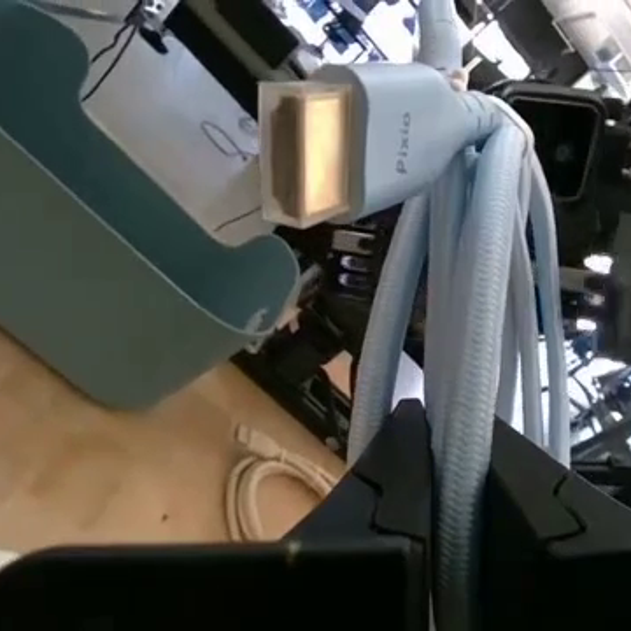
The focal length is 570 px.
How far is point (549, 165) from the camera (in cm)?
26.2
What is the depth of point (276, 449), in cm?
47.5
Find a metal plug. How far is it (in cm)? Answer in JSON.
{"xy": [307, 148], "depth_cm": 8.2}
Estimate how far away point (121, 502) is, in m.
0.35
